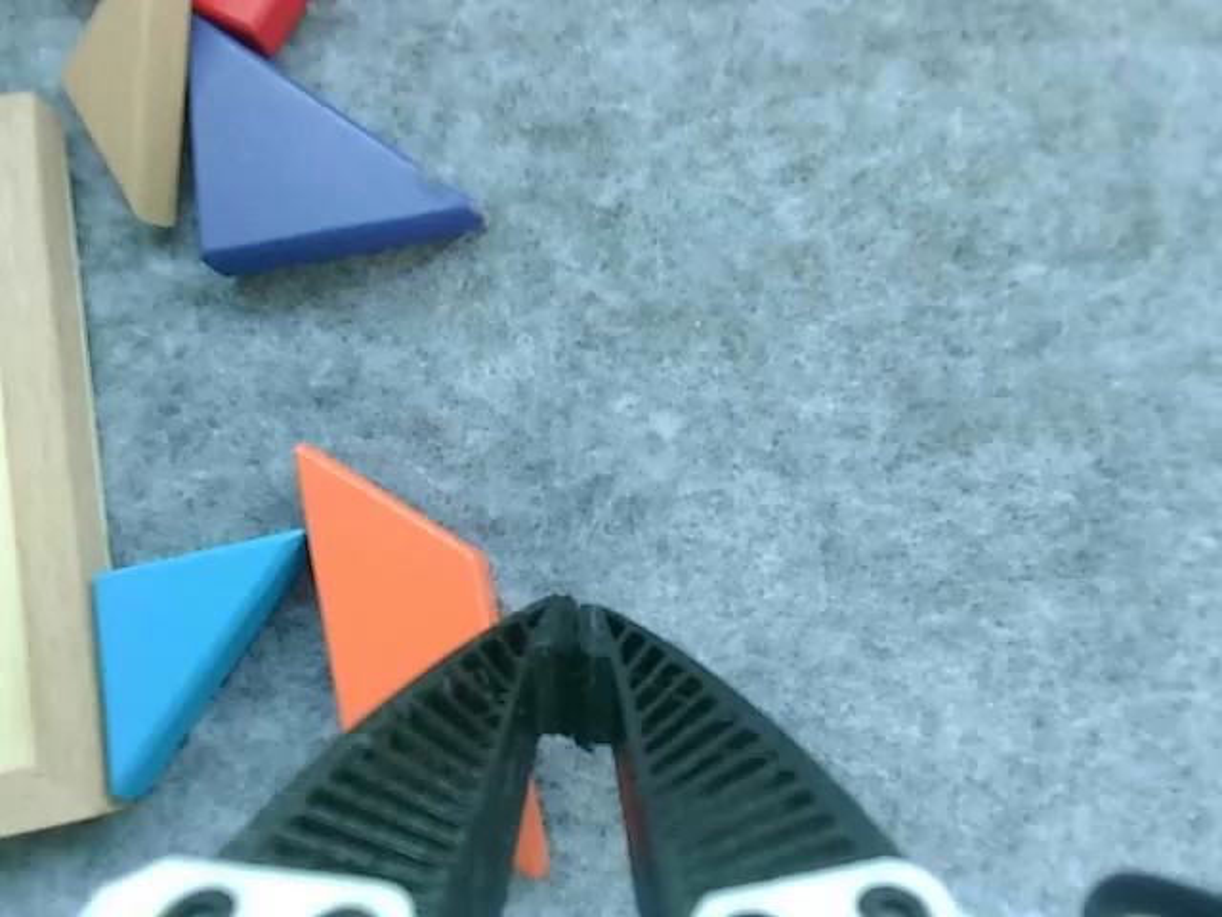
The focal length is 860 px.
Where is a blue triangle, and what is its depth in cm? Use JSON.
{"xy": [174, 640], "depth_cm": 12.9}
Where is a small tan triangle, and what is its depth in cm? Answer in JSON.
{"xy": [134, 79], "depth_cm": 14.4}
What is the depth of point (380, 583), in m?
0.129
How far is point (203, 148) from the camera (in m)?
0.147
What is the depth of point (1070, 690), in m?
0.133
